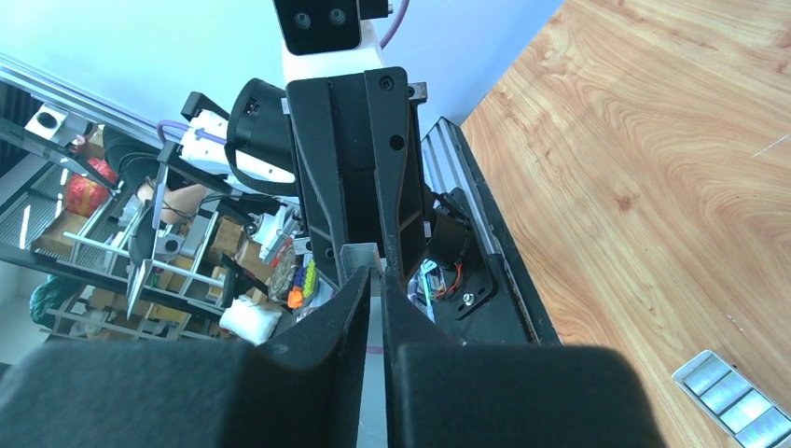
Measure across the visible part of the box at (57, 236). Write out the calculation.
True size: about 38.7 cm
Edge pixels: (50, 251), (69, 212)
Size in the image = sqrt((69 - 50)^2 + (251 - 212)^2) = 43 px
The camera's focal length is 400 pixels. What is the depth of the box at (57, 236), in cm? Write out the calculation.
Distance = focal length * true size / size in the image = 400 * 38.7 / 43 = 360.0 cm
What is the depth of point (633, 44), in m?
0.426
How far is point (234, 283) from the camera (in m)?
2.717
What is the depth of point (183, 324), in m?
4.157
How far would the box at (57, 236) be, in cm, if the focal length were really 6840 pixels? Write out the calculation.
Distance = focal length * true size / size in the image = 6840 * 38.7 / 43 = 6156.0 cm
